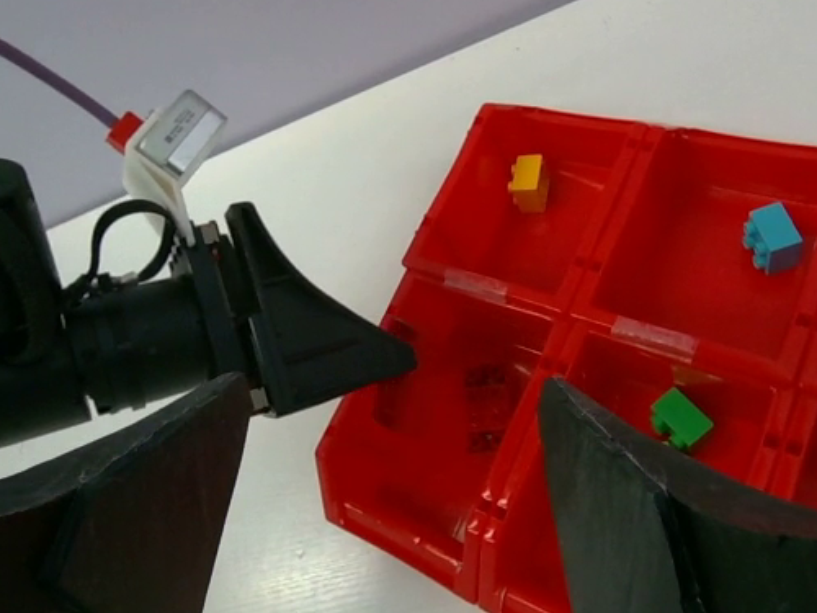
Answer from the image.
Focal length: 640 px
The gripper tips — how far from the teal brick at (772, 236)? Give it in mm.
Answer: Approx. 334 millimetres.
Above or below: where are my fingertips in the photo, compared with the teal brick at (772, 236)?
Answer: Below.
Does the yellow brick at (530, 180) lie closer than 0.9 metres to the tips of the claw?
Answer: Yes.
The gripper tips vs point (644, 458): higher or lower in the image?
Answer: Higher.
